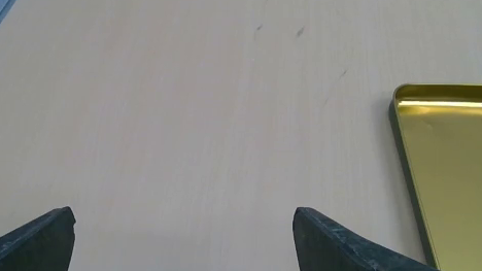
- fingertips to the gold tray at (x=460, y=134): 22.0 centimetres.
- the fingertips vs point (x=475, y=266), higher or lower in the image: Higher.
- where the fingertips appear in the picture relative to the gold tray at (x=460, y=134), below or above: Below.
